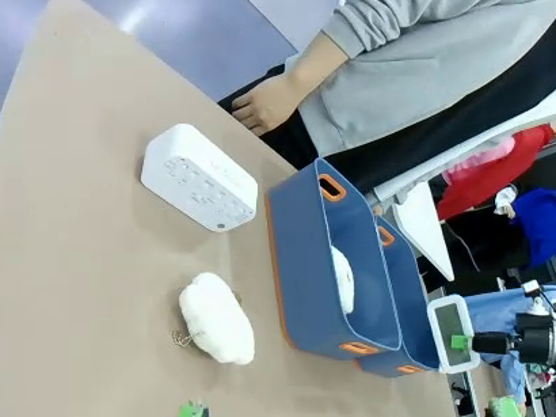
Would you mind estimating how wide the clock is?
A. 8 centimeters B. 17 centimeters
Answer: A
